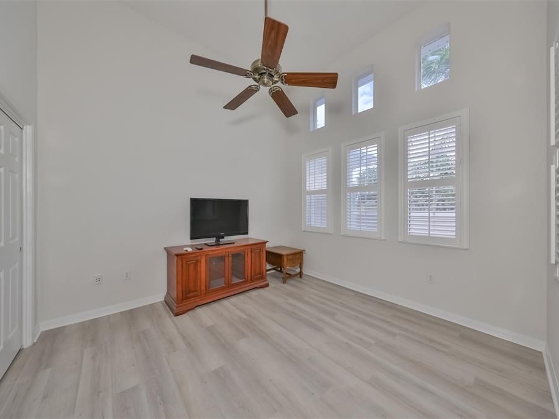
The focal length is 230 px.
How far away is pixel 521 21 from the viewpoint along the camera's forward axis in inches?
87.0

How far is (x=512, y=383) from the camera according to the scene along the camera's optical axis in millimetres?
1716

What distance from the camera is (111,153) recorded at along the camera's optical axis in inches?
111

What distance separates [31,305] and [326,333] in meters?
2.89

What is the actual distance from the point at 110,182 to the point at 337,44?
3.82 meters

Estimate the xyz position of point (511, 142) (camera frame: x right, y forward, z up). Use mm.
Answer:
(2289, 2269, 663)

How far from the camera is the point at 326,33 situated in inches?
130

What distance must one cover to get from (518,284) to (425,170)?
4.73 feet

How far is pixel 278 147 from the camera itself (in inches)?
184

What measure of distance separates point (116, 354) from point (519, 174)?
4.14 m

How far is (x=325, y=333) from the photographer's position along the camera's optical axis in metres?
2.38

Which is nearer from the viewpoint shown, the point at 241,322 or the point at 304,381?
the point at 304,381

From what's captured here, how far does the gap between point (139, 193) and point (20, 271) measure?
4.44ft

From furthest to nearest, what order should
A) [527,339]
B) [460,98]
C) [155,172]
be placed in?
[155,172] > [460,98] > [527,339]

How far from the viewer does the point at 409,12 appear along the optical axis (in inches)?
117

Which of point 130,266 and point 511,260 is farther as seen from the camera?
point 130,266

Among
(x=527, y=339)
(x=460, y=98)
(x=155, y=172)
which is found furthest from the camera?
(x=155, y=172)

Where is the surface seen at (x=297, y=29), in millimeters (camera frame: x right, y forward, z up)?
(258, 3215, 2538)

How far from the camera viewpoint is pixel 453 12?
261 cm

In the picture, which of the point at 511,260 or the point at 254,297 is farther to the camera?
the point at 254,297

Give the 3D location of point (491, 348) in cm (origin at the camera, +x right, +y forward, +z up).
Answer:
(197, 213, -130)

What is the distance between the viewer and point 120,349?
6.90 feet

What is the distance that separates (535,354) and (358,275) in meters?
1.87
